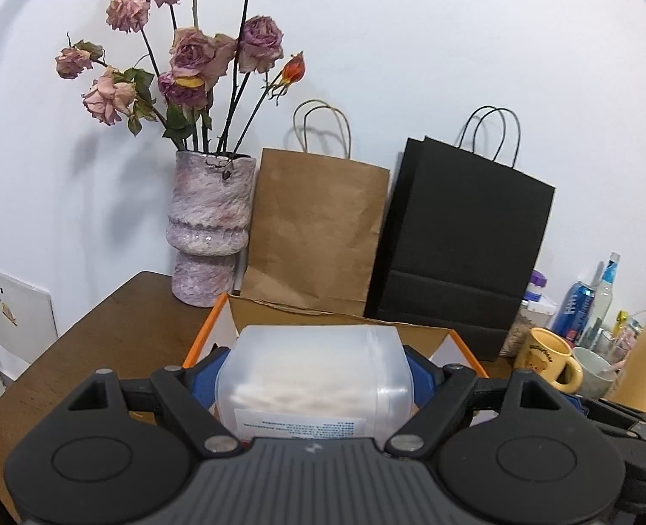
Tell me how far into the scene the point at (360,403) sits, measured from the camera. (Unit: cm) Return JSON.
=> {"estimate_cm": 9.9}
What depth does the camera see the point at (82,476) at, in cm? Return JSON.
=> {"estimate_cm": 3.6}
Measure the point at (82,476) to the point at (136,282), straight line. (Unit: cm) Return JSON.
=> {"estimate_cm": 55.4}
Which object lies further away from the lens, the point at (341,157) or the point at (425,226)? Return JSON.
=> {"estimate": "point at (341,157)"}
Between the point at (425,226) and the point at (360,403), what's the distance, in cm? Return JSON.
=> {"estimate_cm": 38.1}
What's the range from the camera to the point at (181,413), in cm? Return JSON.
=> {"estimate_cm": 6.7}
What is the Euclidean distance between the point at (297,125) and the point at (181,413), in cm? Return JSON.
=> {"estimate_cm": 51.0}
